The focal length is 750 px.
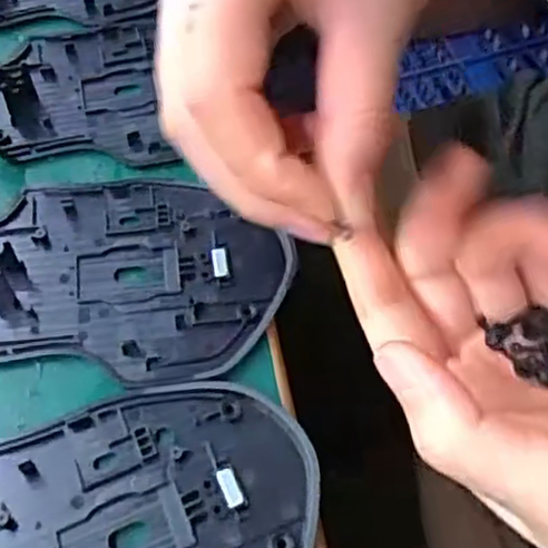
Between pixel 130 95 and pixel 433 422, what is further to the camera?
pixel 130 95

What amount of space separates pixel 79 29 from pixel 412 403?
20.3cm

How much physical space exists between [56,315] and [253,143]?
0.328 ft

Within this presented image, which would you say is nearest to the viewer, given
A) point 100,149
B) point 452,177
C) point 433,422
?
point 433,422

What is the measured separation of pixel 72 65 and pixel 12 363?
0.128 m

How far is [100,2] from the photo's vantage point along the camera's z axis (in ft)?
1.005

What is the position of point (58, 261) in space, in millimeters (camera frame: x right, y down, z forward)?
(-73, -4, 249)

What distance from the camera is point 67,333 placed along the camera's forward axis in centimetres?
23.7

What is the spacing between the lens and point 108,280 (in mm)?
247

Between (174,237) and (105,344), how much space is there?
4.4cm

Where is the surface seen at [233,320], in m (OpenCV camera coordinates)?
(-0.014, 0.014, 0.242)

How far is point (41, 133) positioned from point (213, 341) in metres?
0.109

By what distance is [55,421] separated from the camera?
8.82 inches

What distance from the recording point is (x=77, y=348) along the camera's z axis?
0.235 meters

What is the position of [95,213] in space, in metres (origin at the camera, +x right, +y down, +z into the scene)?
(-0.063, -0.021, 0.258)

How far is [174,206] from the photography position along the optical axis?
10.23 inches

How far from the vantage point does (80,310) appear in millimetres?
241

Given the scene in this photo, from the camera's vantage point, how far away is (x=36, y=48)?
294 mm

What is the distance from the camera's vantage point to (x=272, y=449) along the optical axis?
0.735 ft

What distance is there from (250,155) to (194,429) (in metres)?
0.088

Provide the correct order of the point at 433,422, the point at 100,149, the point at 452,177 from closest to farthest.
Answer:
the point at 433,422
the point at 452,177
the point at 100,149

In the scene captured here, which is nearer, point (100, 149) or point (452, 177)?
point (452, 177)

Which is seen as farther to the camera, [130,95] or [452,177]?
[130,95]
